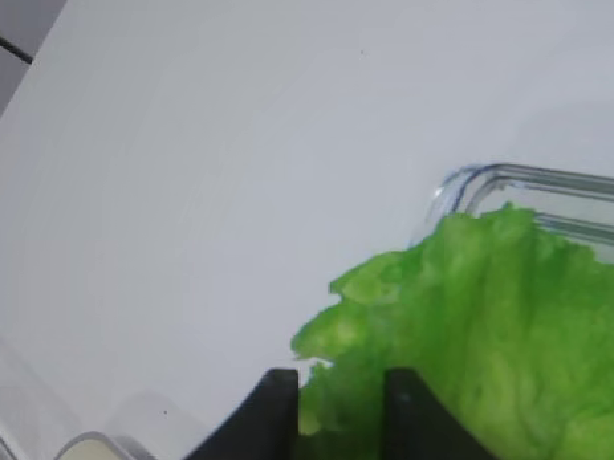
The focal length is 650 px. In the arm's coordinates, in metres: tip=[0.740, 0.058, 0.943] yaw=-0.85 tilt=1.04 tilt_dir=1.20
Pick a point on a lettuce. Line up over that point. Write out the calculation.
Lettuce: at (551, 385)
Spot straight below the gripper: (339, 416)
Offset right in the image ≈ 0.025 m
Offset up in the image ≈ 0.014 m
Image right, in the arm's axes = (cos(yaw), sin(yaw)) = (cos(-0.85), sin(-0.85)) = (0.660, -0.751)
Image up, in the arm's axes = (-sin(yaw), cos(yaw)) = (0.751, 0.660)
Move = offset right × image right + offset up × image up = 0.025 × (0.660, -0.751) + 0.014 × (0.751, 0.660) = (0.027, -0.010) m
Goal = tip + move = (0.740, 0.058) + (0.027, -0.010) = (0.767, 0.048) m
Length of the move = √(0.027² + (-0.010)²) = 0.029 m
Lined up to begin with (within 0.02 m)? 0.029 ≥ 0.02, so no
